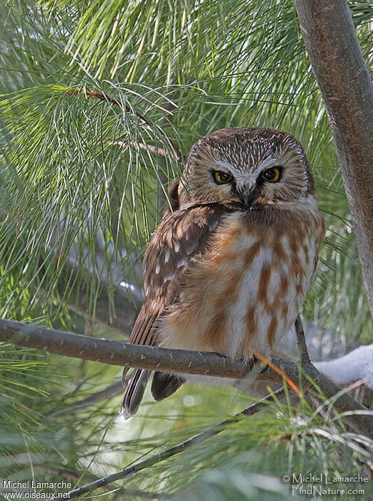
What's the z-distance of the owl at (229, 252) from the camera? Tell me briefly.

Looks like 48.2 cm.

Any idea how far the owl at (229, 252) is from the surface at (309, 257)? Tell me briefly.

Just about 4.6 cm.

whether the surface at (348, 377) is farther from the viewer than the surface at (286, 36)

yes

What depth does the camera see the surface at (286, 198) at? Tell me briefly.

Its depth is about 50.9 cm.

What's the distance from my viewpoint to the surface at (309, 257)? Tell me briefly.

49.6 cm, roughly.

